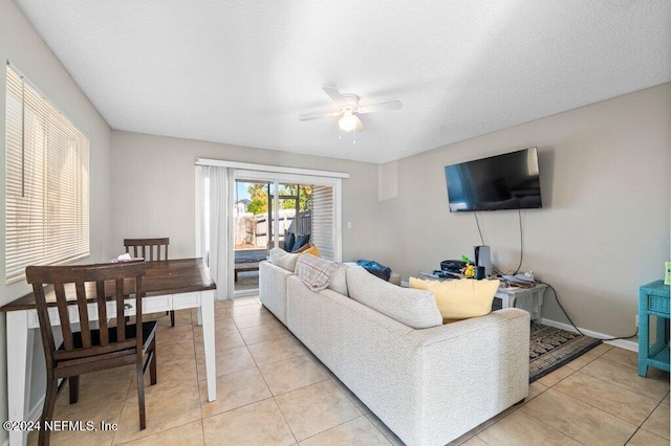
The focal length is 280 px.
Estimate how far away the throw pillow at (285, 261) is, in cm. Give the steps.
Edges: (269, 254), (295, 263)
Real span ~ 32.8 cm
Apparent span = sqrt((295 - 269)**2 + (263 - 254)**2) = 28 px
Depth = focal length * real span / apparent span = 280 * 32.8 / 28 = 328.0 cm
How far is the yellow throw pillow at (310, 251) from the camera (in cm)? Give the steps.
Edges: (301, 252), (321, 256)
Real span ~ 25.1 cm
Apparent span = sqrt((321 - 301)**2 + (256 - 252)**2) = 20 px
Depth = focal length * real span / apparent span = 280 * 25.1 / 20 = 351.4 cm
